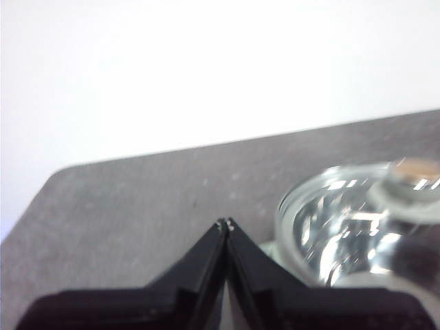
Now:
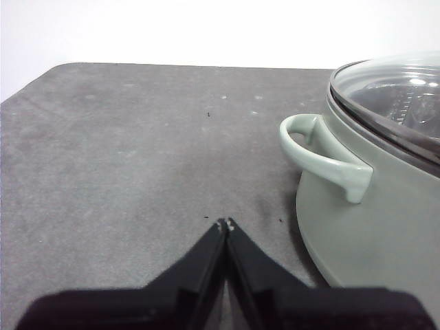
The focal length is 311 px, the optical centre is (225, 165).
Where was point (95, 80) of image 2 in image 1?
[91, 183]
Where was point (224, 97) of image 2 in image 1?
[205, 182]
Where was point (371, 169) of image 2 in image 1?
hidden
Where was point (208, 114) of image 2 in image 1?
[194, 204]
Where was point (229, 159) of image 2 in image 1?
hidden
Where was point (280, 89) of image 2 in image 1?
[252, 163]
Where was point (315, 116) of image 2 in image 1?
[268, 243]
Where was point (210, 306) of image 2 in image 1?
on the gripper
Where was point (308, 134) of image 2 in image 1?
hidden
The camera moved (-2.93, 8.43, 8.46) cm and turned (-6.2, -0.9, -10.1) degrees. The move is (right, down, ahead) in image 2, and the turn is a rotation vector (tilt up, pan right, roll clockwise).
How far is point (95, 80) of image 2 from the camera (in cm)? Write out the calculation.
In image 1: (91, 183)
Lens distortion: small
With the camera's turn undone = (91, 183) rotated by (6.2, 0.9, 10.1) degrees = (98, 126)
Parallax in y = 126 - 80 = 46 px
Pixels from centre = 126 - 165 = -39 px
Depth = (focal length · move down - pixels from centre · move ahead) / parallax = (311 · 8.43 - (-39) · 8.46) / 46 = (2621.73 - (-329.94)) / 46 = 2951.67 / 46 = 64.2 cm
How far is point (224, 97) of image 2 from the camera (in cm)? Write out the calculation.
In image 1: (205, 182)
Lens distortion: small
With the camera's turn undone = (205, 182) rotated by (6.2, 0.9, 10.1) degrees = (210, 145)
Parallax in y = 145 - 97 = 48 px
Pixels from centre = 145 - 165 = -20 px
Depth = (focal length · move down - pixels from centre · move ahead) / parallax = (311 · 8.43 - (-20) · 8.46) / 48 = (2621.73 - (-169.2)) / 48 = 2790.93 / 48 = 58.1 cm
